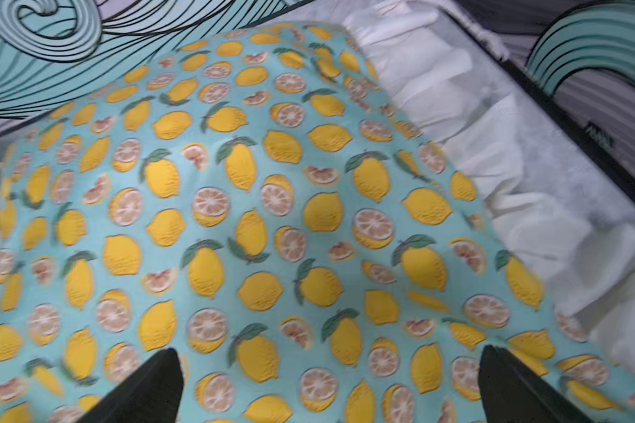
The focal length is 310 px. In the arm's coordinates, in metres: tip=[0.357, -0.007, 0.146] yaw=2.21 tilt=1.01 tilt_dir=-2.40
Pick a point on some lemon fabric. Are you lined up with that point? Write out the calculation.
Lemon fabric: at (233, 216)
Where the gripper would land if it went straight down: (341, 377)
Error right in the picture ≈ -0.053 m
Error up in the picture ≈ 0.070 m
Picture right, in the arm's axes = (cos(yaw), sin(yaw)) = (cos(2.21), sin(2.21)) = (-0.597, 0.803)
Picture up, in the arm's axes = (-sin(yaw), cos(yaw)) = (-0.803, -0.597)
Move = error right · picture right + error up · picture up = -0.053 · (-0.597, 0.803) + 0.070 · (-0.803, -0.597) = (-0.025, -0.084) m
Target = tip + move = (0.357, -0.007) + (-0.025, -0.084) = (0.332, -0.091) m
Length of the move = √((-0.025)² + (-0.084)²) = 0.088 m
Lined up (within 0.02 m)? 0.088 ≥ 0.02, so no
